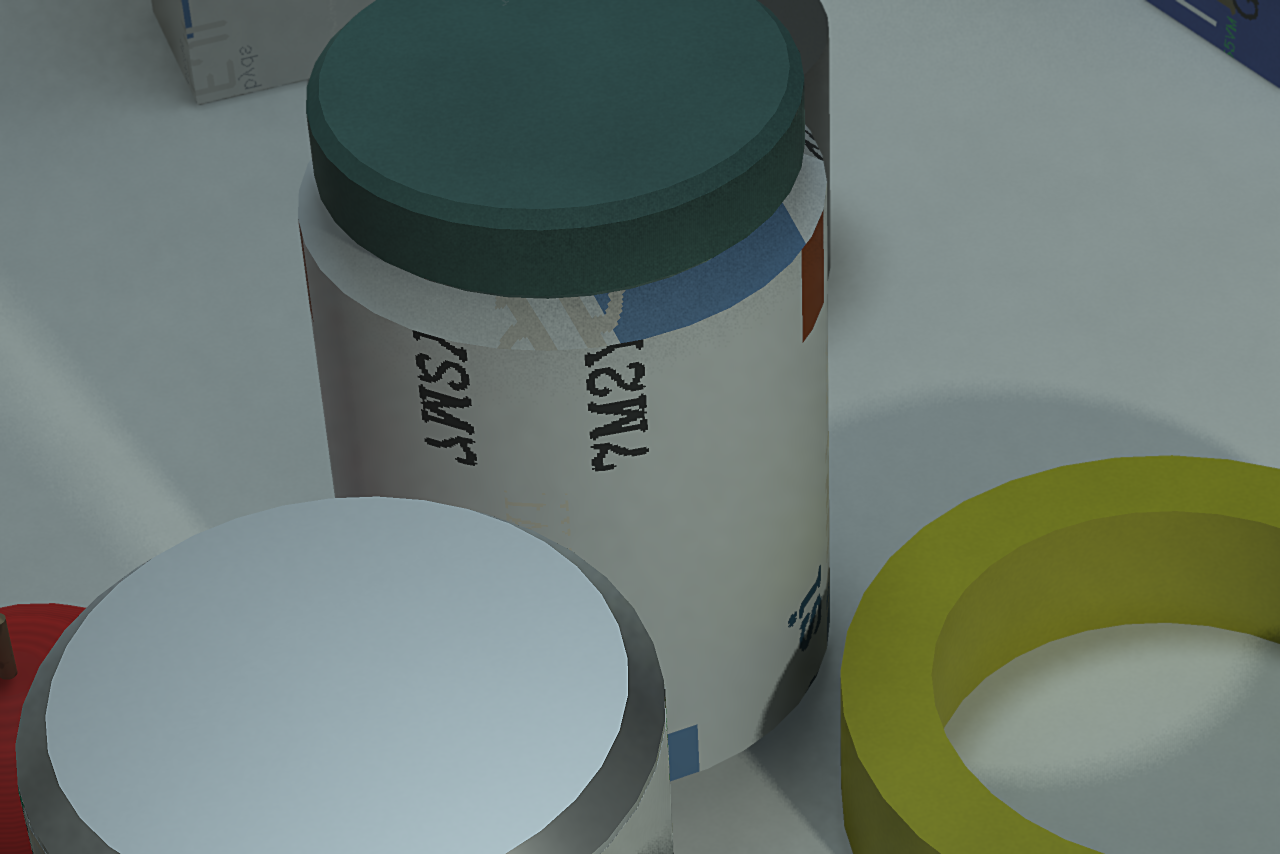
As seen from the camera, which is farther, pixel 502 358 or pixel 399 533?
pixel 502 358

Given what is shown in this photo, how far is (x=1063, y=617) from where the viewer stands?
535 mm

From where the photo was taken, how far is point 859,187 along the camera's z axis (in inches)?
25.04

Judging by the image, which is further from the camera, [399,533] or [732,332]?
[732,332]

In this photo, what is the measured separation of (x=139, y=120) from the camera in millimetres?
664

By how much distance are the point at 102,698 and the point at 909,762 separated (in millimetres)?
147

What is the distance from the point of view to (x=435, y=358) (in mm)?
459

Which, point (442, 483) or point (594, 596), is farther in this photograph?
point (442, 483)

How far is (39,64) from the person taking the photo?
68.1cm

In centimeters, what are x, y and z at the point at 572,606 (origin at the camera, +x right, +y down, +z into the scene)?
(-0.8, 2.1, 38.7)

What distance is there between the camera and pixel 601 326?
17.85 inches

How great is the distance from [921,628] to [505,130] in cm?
10.5

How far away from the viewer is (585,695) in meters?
0.375

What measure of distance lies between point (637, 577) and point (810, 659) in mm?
50

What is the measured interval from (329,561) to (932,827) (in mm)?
119

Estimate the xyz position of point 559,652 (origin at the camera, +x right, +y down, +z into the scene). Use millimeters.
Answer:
(-9, 26, 381)

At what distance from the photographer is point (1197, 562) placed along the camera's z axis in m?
0.531
